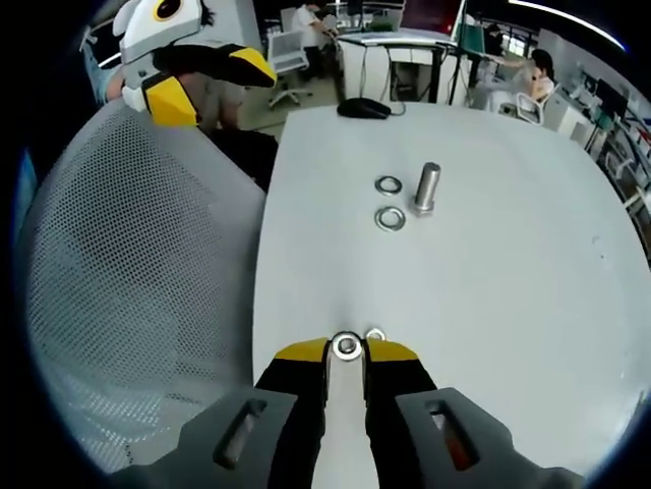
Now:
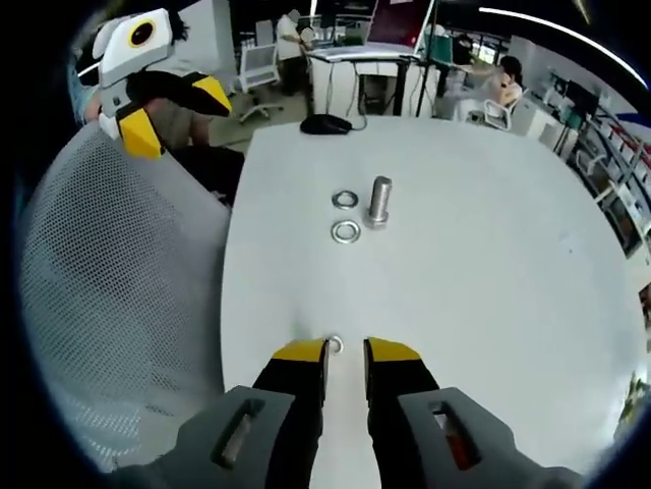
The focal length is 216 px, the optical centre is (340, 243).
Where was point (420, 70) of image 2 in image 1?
[454, 59]
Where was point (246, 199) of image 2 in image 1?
[282, 182]
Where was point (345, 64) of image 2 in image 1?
[379, 49]
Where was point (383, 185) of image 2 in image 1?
[433, 172]
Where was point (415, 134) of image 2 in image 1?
[454, 123]
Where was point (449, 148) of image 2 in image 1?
[488, 139]
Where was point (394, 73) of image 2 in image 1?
[428, 61]
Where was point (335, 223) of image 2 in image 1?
[378, 209]
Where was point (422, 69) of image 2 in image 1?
[455, 58]
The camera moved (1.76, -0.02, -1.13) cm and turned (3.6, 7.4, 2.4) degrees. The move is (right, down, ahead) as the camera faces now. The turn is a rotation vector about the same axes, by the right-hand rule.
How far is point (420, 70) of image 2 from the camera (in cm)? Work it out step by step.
Same point in image 1: (454, 59)
Lens distortion: too large to triangulate
Depth ≈ 134.1 cm
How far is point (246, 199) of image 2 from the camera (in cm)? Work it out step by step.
Same point in image 1: (282, 182)
Lens distortion: too large to triangulate
Depth ≈ 30.0 cm
